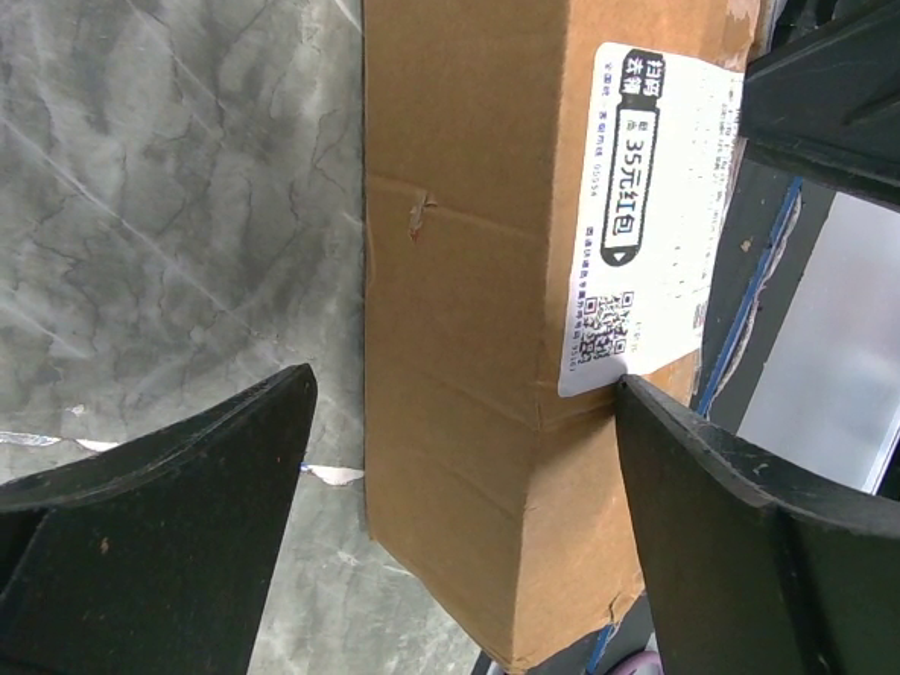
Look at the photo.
So how far away from us is the cardboard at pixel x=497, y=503 in this picture?
A: 14.0 cm B: 9.4 cm
Answer: A
Estimate the left/right move needed to align the gripper with the cardboard. I need it in cm.
Answer: 0.9 cm right
